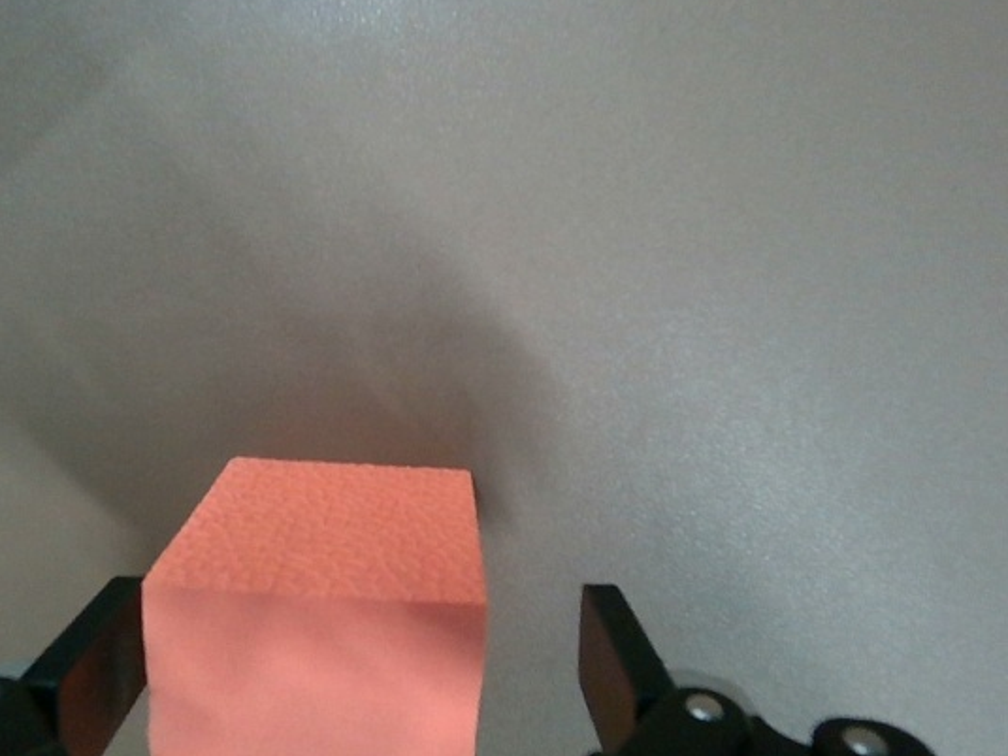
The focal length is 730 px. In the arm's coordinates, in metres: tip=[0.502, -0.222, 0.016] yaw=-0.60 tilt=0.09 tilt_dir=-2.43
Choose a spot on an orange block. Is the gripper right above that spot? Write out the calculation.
Orange block: at (317, 596)
Where the gripper would land: (367, 621)
Gap right in the image ≈ -0.004 m
Gap up in the image ≈ 0.025 m
Image right, in the arm's axes = (cos(yaw), sin(yaw)) = (cos(-0.60), sin(-0.60)) = (0.825, -0.565)
Image up, in the arm's axes = (-sin(yaw), cos(yaw)) = (0.565, 0.825)
Move = gap right × image right + gap up × image up = -0.004 × (0.825, -0.565) + 0.025 × (0.565, 0.825) = (0.011, 0.023) m
New position = tip + move = (0.502, -0.222) + (0.011, 0.023) = (0.513, -0.199) m
Distance to move = √(0.011² + 0.023²) = 0.025 m
Lined up (within 0.02 m)? 0.025 ≥ 0.02, so no
